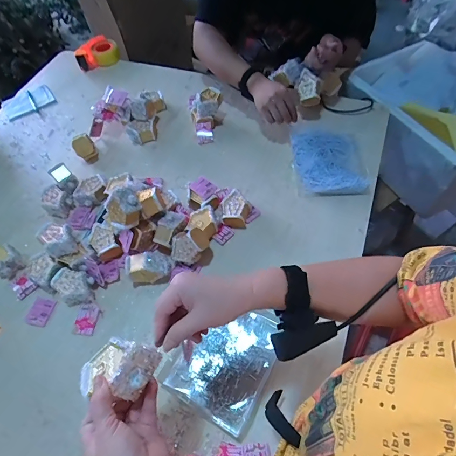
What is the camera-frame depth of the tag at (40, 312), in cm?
69.9
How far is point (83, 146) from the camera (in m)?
0.886
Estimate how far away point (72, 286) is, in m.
0.678
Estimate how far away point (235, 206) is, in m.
0.748
